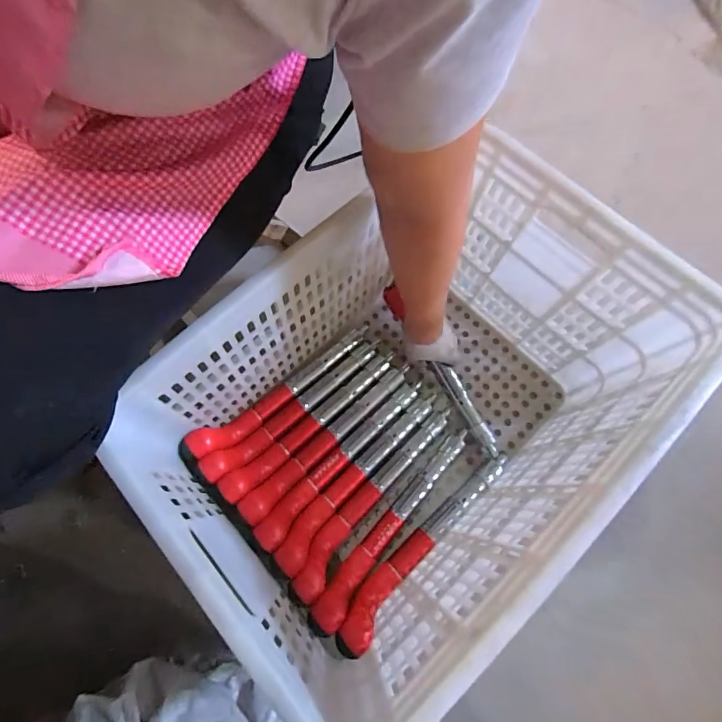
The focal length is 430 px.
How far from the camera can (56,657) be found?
0.53 m

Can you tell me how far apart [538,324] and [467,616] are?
16.46 inches

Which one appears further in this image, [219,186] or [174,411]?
[174,411]

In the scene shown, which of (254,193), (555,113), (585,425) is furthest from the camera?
(555,113)

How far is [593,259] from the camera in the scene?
50.5 centimetres

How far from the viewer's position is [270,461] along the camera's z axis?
593 mm

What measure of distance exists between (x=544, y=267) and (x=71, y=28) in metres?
0.53

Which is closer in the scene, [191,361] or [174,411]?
[191,361]

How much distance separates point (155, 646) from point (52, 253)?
0.53 m

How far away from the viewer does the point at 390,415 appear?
651 millimetres

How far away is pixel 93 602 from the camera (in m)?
0.56

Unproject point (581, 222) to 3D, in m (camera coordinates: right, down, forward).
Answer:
(0.226, -0.144, 0.468)

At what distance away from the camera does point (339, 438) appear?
2.056ft

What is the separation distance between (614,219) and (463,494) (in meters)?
0.39

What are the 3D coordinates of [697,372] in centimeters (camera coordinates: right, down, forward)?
(29.9, 1.0, 41.9)

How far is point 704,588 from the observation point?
71.0 cm

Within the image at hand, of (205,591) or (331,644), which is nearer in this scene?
(205,591)

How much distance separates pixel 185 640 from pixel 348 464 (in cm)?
30.2

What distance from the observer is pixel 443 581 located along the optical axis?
47.2 cm

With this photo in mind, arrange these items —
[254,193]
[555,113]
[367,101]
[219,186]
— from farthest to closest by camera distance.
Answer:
[555,113] → [254,193] → [219,186] → [367,101]

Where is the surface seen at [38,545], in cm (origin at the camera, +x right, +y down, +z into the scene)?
(-47.3, 26.9, 58.0)

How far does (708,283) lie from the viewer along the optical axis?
17.36 inches

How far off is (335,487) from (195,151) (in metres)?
0.46
